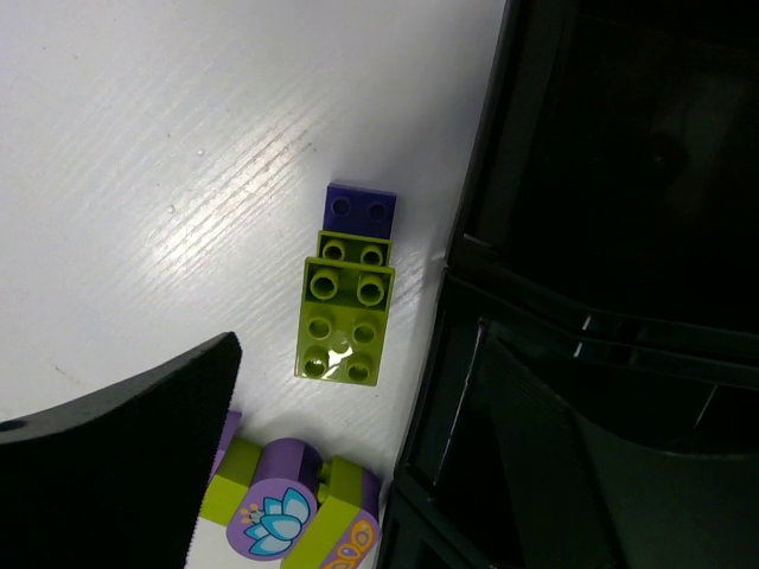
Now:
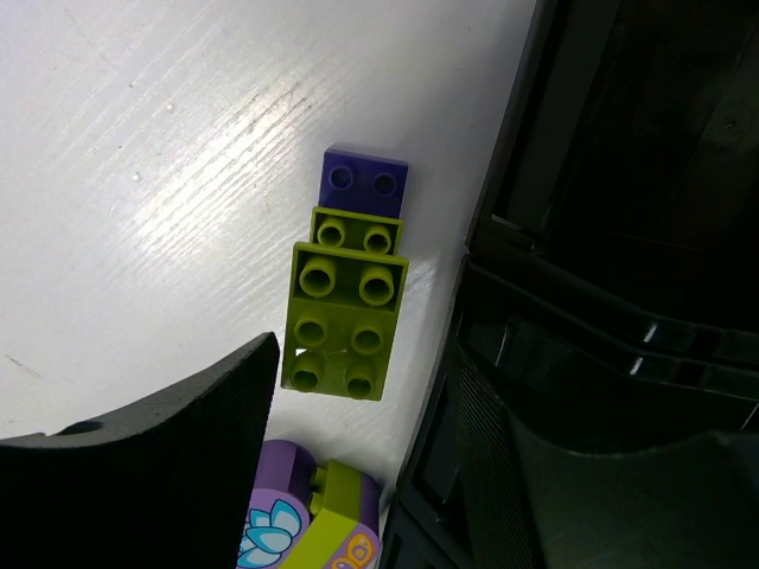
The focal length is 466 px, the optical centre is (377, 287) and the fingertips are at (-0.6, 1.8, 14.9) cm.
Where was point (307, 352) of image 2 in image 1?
[316, 345]
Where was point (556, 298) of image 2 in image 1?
[516, 299]
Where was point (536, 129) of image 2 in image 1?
[495, 166]
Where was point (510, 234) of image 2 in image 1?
[479, 249]
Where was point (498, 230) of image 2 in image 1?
[469, 246]
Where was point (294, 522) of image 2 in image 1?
[303, 509]
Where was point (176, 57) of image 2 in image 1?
[206, 112]
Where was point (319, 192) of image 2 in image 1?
[323, 219]
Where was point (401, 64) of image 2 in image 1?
[388, 116]
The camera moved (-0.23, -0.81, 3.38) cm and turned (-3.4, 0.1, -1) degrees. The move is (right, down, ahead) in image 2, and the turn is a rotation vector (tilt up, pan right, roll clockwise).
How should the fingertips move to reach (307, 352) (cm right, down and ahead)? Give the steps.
Match in image 1: (316, 345)
Lens distortion: small
With the camera's turn undone = (316, 345) rotated by (3.4, -0.1, 1) degrees = (315, 316)
Shift in y = 316 - 352 = -36 px
Pixels from centre = 316 - 287 = 29 px
Depth = (focal length * move down - pixels from centre * move ahead) / shift = (466 * (-0.81) - 29 * 3.38) / (-36) = (-377.46 - 98.02) / (-36) = -475.48 / (-36) = 13.2 cm
Right of the camera = (x - centre x) * depth / focal length = (307 - 377) * 13.2 / 466 = -2.0 cm
Down from the camera = (y - centre y) * depth / focal length = (352 - 287) * 13.2 / 466 = 1.8 cm
Offset = (right, down, depth) - fingertips = (-2.0, 1.8, 13.2) - (-0.6, 1.8, 14.9) = (-1.4, 0.0, -1.7) cm
Between the fingers? maybe
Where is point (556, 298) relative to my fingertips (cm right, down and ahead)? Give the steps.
Match in image 1: (516, 299)
Lens distortion: small
With the camera's turn undone = (516, 299) rotated by (3.4, -0.1, 1) degrees = (515, 274)
Shift in x = 515 - 556 = -41 px
Pixels from centre = 515 - 377 = 138 px
Depth = (focal length * move right - pixels from centre * move ahead) / shift = (466 * (-0.23) - 138 * 3.38) / (-41) = (-107.18 - 466.44) / (-41) = -573.62 / (-41) = 14.0 cm
Right of the camera = (x - centre x) * depth / focal length = (556 - 377) * 14.0 / 466 = 5.4 cm
Down from the camera = (y - centre y) * depth / focal length = (298 - 287) * 14.0 / 466 = 0.3 cm
Offset = (right, down, depth) - fingertips = (5.4, 0.3, 14.0) - (-0.6, 1.8, 14.9) = (6.0, -1.5, -0.9) cm
Between the fingers? no
